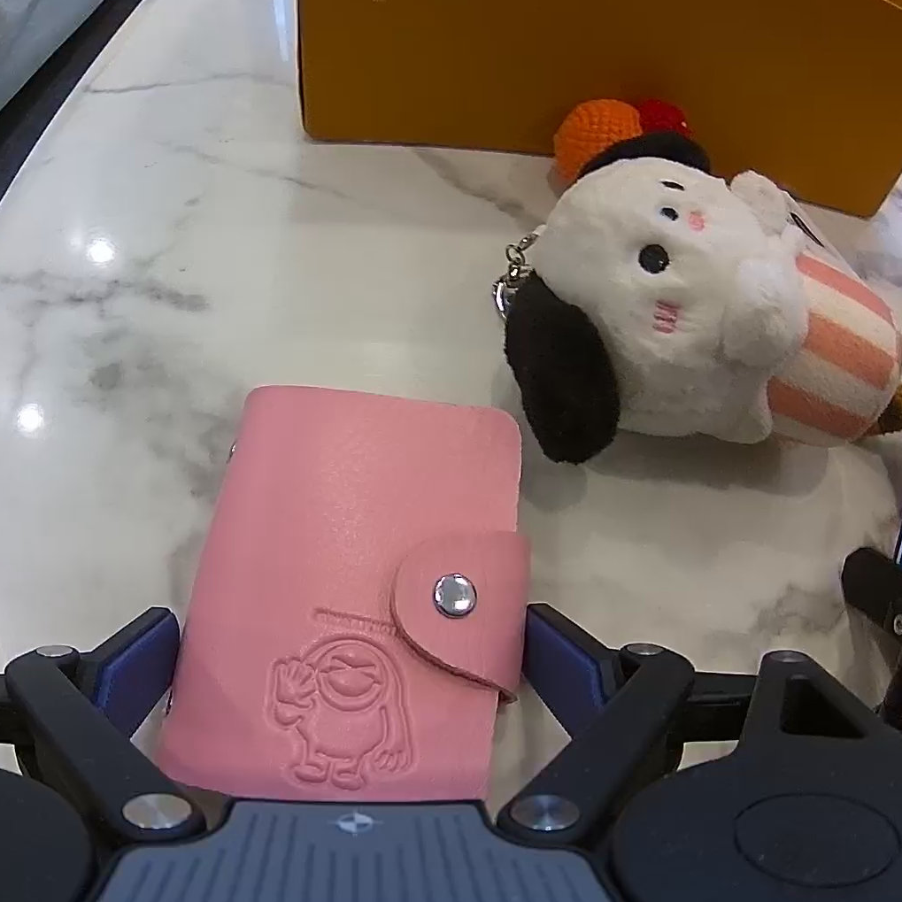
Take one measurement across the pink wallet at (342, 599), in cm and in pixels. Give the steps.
Actual size ≈ 7.1 cm
Edge pixels: (194, 581), (523, 621)
Apparent size = sqrt((523 - 194)^2 + (621 - 581)^2) = 331 px
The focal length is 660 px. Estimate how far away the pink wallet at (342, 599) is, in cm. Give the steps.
Distance from the camera = focal length * actual size / apparent size = 660 * 7.1 / 331 = 14.2 cm
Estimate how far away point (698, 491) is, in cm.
17.8
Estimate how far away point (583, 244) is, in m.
0.147
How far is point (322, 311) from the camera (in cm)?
20.7
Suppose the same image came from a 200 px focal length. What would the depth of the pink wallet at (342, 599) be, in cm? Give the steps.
Distance from the camera = focal length * actual size / apparent size = 200 * 7.1 / 331 = 4.3 cm
